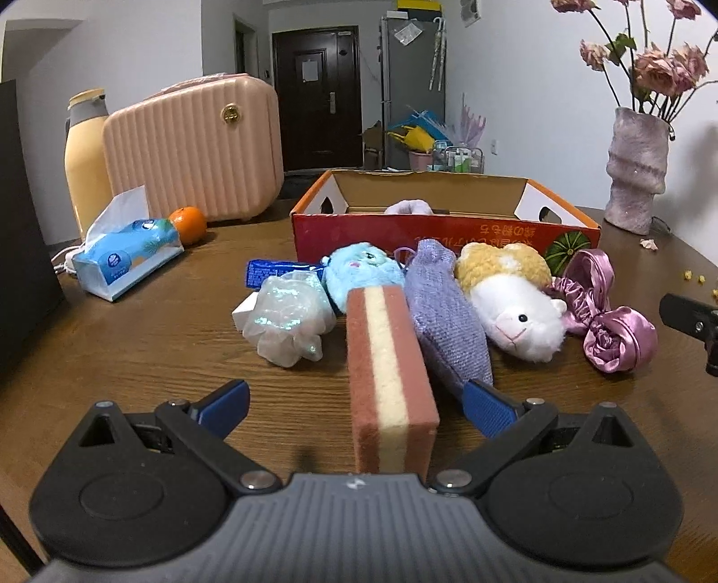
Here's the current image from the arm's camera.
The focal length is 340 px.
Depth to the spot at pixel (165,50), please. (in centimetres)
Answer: 183.1 centimetres
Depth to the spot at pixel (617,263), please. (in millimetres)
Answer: 374 millimetres
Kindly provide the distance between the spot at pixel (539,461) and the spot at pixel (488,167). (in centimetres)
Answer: 208.2 centimetres
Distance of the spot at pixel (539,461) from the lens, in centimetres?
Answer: 6.0 centimetres
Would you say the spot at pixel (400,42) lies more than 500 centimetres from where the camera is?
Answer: No
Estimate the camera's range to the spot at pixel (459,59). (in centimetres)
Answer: 201.2 centimetres
